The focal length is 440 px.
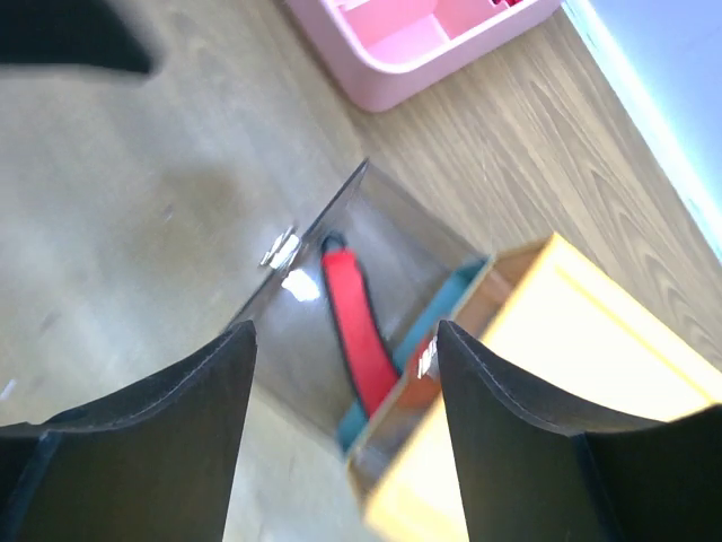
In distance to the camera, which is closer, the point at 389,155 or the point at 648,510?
the point at 648,510

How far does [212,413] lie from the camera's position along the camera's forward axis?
0.107 metres

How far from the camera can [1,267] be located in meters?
0.313

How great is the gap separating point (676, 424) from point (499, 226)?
1.156ft

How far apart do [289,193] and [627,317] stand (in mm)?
247

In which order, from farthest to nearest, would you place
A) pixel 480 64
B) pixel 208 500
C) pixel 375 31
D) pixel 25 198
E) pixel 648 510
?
pixel 480 64, pixel 375 31, pixel 25 198, pixel 208 500, pixel 648 510

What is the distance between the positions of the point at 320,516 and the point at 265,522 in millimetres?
41

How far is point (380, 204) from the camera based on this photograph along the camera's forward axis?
36.2 cm

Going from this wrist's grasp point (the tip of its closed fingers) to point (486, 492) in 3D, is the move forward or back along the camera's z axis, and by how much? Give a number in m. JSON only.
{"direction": "back", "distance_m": 0.058}

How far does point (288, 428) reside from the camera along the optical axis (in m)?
0.334

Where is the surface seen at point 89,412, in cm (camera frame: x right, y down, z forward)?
(-4.8, 2.4, 7.7)

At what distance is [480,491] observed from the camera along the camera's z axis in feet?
0.318

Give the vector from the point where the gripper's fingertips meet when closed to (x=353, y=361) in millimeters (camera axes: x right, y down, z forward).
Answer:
(-1, 44, 171)

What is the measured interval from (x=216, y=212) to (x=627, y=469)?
0.334m

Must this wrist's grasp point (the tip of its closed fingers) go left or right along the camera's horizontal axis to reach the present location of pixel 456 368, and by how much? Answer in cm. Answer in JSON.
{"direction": "right", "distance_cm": 3.1}

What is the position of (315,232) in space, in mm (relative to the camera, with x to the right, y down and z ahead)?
(-39, -33, 351)

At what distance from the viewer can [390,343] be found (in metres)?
0.351

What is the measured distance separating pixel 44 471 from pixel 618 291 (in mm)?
242

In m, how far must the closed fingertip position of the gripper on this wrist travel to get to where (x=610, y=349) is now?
0.151

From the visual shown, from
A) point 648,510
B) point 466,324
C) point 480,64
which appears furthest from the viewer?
point 480,64

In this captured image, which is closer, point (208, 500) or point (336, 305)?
point (208, 500)

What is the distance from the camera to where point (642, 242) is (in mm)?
398

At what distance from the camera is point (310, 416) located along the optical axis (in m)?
0.337

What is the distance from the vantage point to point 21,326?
0.312 metres

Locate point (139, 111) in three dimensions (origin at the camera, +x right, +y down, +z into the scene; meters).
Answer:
(-0.174, -0.125, 0.340)
